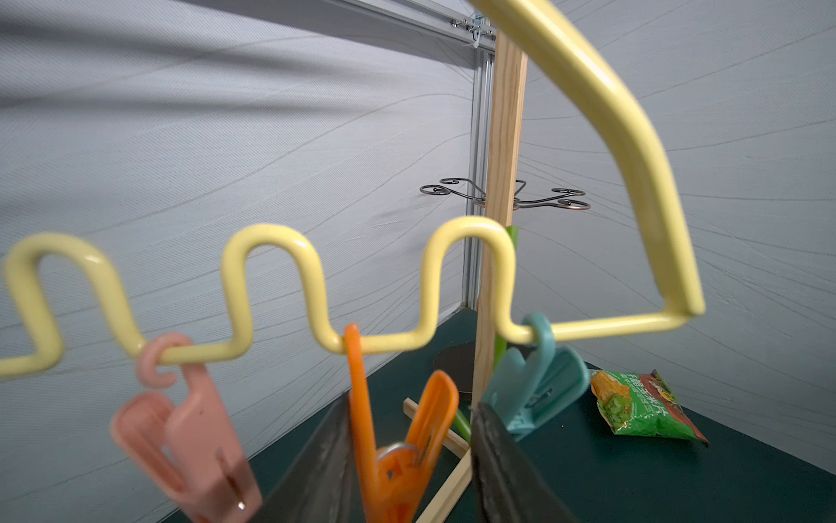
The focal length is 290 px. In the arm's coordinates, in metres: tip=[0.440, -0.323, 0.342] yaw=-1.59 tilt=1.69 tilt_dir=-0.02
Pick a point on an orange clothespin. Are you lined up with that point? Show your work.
Orange clothespin: at (397, 453)
Where the gripper would land if lowered straight down: (415, 448)
Error right in the picture ≈ -0.006 m
Error up in the picture ≈ -0.001 m
Picture right, in the arm's axes = (cos(yaw), sin(yaw)) = (cos(-1.59), sin(-1.59)) = (-0.019, -1.000)
Picture up, in the arm's axes = (-sin(yaw), cos(yaw)) = (1.000, -0.019)
Move = error right × picture right + error up × picture up = -0.006 × (-0.019, -1.000) + (-0.001) × (1.000, -0.019) = (-0.001, 0.006) m
Target = tip + move = (0.440, -0.323) + (-0.001, 0.006) = (0.439, -0.317) m
Length of the move = √((-0.001)² + 0.006²) = 0.006 m
Lined up (within 0.02 m)? 0.006 < 0.02, so yes
